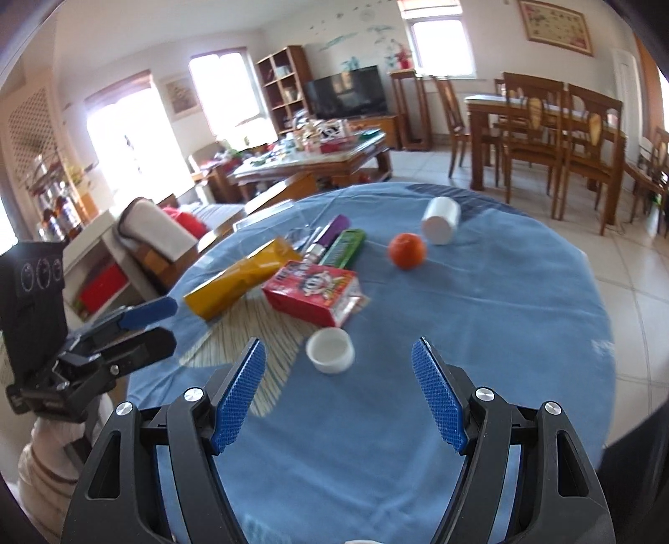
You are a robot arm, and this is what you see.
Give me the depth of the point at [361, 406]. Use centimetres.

16.8 cm.

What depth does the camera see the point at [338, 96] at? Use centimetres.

306.4 cm.

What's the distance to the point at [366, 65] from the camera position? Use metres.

2.752 m.

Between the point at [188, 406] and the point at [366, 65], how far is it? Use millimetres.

4123 mm.

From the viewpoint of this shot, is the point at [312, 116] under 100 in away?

Nope.

